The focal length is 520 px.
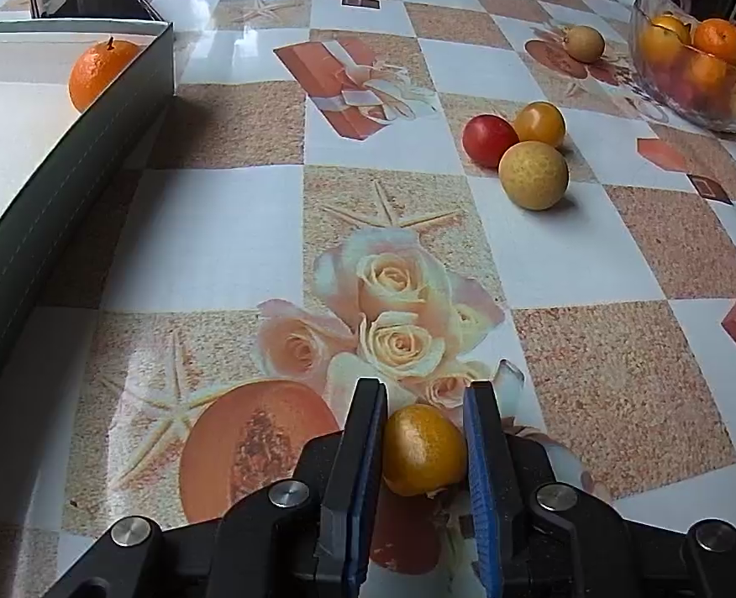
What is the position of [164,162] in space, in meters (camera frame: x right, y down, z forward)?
(-0.079, -0.050, 0.182)

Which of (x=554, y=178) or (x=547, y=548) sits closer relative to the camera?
(x=547, y=548)

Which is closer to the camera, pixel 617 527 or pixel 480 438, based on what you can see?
pixel 617 527

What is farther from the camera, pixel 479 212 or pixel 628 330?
pixel 479 212

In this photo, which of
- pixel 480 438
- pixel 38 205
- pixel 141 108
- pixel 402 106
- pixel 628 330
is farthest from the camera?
pixel 402 106

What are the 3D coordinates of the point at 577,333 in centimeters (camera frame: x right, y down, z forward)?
(6.5, 1.2, 15.3)

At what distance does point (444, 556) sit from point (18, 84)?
277 millimetres

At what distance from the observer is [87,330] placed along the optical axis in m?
0.134

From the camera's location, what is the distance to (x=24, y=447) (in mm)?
110

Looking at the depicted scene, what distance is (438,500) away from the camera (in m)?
0.118

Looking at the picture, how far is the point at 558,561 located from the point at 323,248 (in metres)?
0.119

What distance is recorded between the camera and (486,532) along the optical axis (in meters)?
0.073

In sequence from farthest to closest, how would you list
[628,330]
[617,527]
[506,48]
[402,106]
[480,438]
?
[506,48], [402,106], [628,330], [480,438], [617,527]

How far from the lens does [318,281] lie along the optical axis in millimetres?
155

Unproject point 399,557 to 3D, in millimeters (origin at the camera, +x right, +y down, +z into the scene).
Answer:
(6, 59, 108)

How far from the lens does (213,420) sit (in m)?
0.124

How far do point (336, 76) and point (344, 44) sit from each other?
1.55 inches

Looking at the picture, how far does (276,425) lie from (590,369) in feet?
0.301

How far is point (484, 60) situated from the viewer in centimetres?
26.9

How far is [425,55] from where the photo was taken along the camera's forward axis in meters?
0.262

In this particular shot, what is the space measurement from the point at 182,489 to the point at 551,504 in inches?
3.26

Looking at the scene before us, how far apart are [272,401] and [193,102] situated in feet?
0.484

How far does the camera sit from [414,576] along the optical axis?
0.105m
